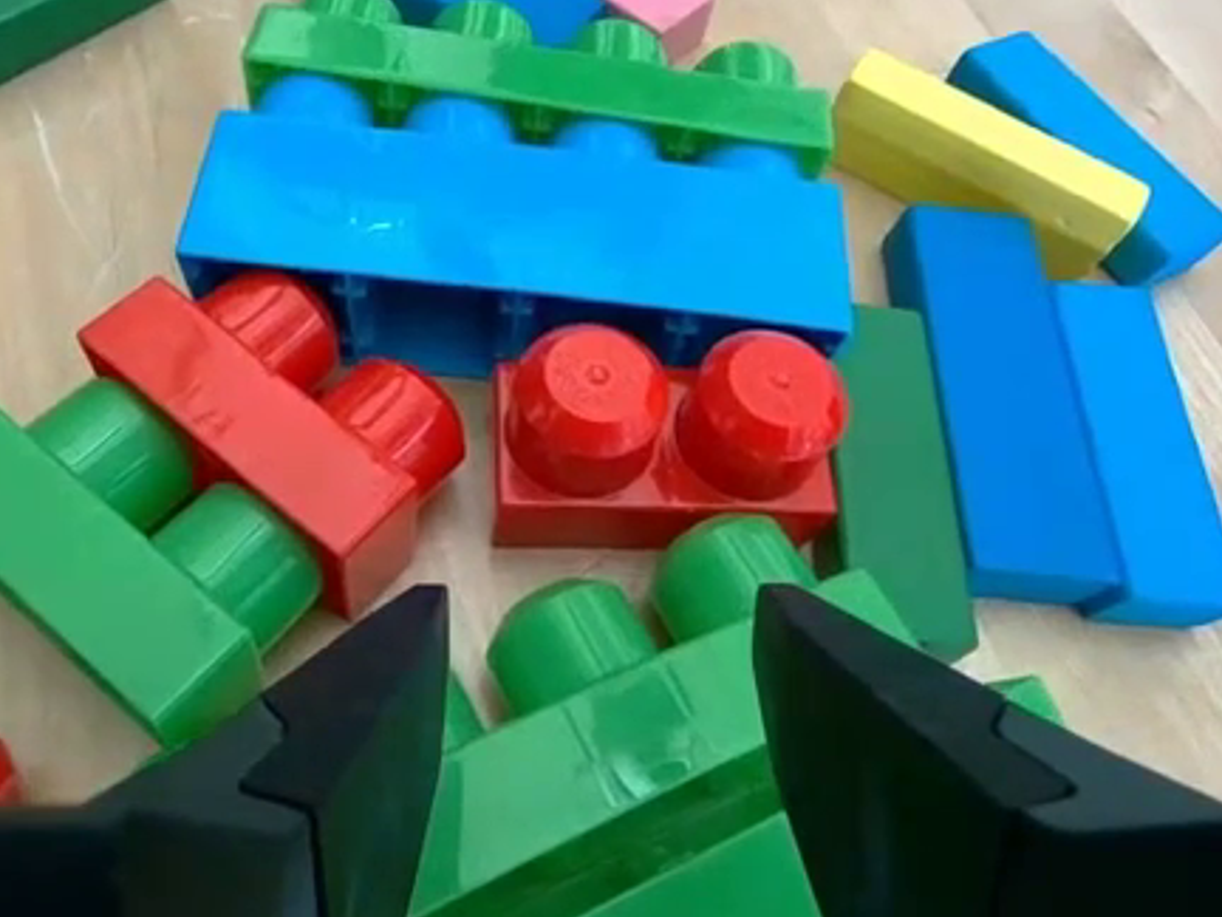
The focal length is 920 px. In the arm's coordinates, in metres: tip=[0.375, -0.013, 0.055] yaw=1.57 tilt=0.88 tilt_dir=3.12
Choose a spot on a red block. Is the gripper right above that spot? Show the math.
Red block: at (643, 451)
Going straight down, the gripper lands at: (582, 695)
Error right in the picture ≈ 0.012 m
Error up in the picture ≈ 0.042 m
Picture right, in the arm's axes = (cos(yaw), sin(yaw)) = (cos(1.57), sin(1.57)) = (0.001, 1.000)
Picture up, in the arm's axes = (-sin(yaw), cos(yaw)) = (-1.000, 0.001)
Move = error right · picture right + error up · picture up = 0.012 · (0.001, 1.000) + 0.042 · (-1.000, 0.001) = (-0.042, 0.012) m
New position = tip + move = (0.375, -0.013) + (-0.042, 0.012) = (0.333, -0.001) m
Length of the move = √((-0.042)² + 0.012²) = 0.044 m
Lined up (within 0.02 m)? 0.044 ≥ 0.02, so no
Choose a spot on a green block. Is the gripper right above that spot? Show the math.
Green block: at (9, 7)
Going straight down, the gripper lands at: (582, 695)
Error right in the picture ≈ -0.130 m
Error up in the picture ≈ 0.161 m
Picture right, in the arm's axes = (cos(yaw), sin(yaw)) = (cos(1.57), sin(1.57)) = (0.001, 1.000)
Picture up, in the arm's axes = (-sin(yaw), cos(yaw)) = (-1.000, 0.001)
Move = error right · picture right + error up · picture up = -0.130 · (0.001, 1.000) + 0.161 · (-1.000, 0.001) = (-0.161, -0.130) m
New position = tip + move = (0.375, -0.013) + (-0.161, -0.130) = (0.214, -0.143) m
Length of the move = √((-0.161)² + (-0.130)²) = 0.207 m
Lined up (within 0.02 m)? 0.207 ≥ 0.02, so no
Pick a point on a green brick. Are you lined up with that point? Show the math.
Green brick: at (739, 100)
Going straight down, the gripper lands at: (582, 695)
Error right in the picture ≈ 0.038 m
Error up in the picture ≈ 0.128 m
Picture right, in the arm's axes = (cos(yaw), sin(yaw)) = (cos(1.57), sin(1.57)) = (0.001, 1.000)
Picture up, in the arm's axes = (-sin(yaw), cos(yaw)) = (-1.000, 0.001)
Move = error right · picture right + error up · picture up = 0.038 · (0.001, 1.000) + 0.128 · (-1.000, 0.001) = (-0.128, 0.038) m
New position = tip + move = (0.375, -0.013) + (-0.128, 0.038) = (0.247, 0.025) m
Length of the move = √((-0.128)² + 0.038²) = 0.134 m
Lined up (within 0.02 m)? 0.134 ≥ 0.02, so no
